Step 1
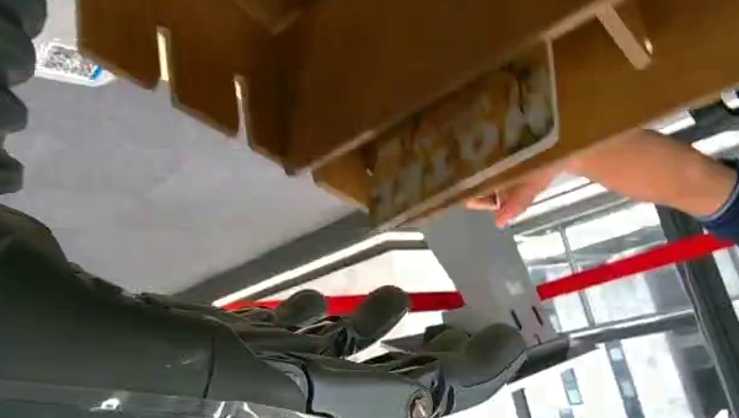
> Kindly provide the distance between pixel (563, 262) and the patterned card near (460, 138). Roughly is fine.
423 cm
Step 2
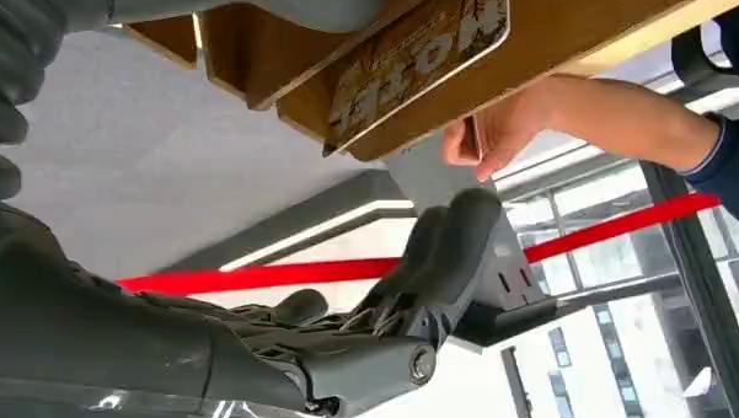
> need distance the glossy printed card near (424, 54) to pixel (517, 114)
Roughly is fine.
36 cm
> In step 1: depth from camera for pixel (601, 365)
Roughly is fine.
348 cm
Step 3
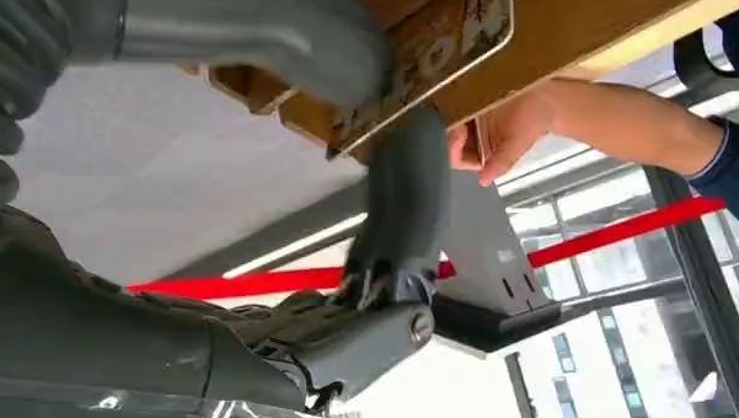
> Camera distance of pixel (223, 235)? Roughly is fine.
378 cm
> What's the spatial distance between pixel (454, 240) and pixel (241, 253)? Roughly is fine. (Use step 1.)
271 cm
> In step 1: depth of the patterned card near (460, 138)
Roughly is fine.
12 cm
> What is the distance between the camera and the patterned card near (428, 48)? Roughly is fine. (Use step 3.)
11 cm
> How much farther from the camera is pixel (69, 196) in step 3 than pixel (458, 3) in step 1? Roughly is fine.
236 cm
